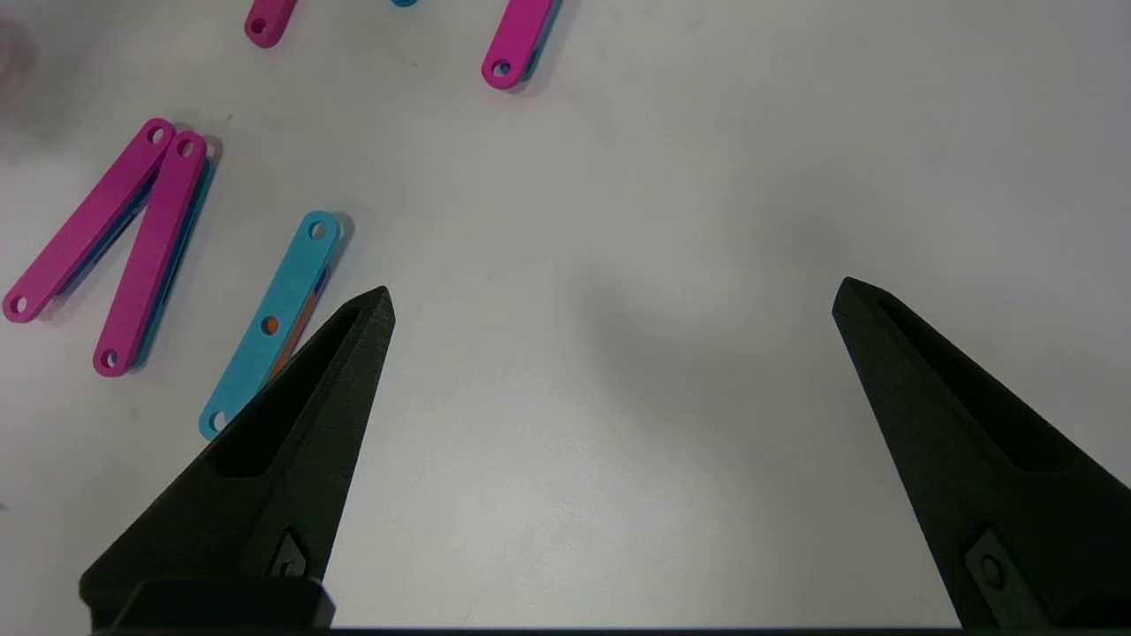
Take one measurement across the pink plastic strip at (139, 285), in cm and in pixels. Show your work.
Physical size ≈ 12.9 cm
Edges: (108, 376), (194, 132)
Apparent size = √((194 − 108)² + (376 − 132)²) = 259 px
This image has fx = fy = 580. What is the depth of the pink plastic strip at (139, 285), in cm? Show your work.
Distance = focal length × physical size / apparent size = 580 × 12.9 / 259 = 28.9 cm
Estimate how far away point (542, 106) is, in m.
0.278
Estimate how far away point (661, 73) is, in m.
0.271
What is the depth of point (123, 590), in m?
0.063
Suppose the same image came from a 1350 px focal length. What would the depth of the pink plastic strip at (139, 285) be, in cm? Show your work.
Distance = focal length × physical size / apparent size = 1350 × 12.9 / 259 = 67.2 cm
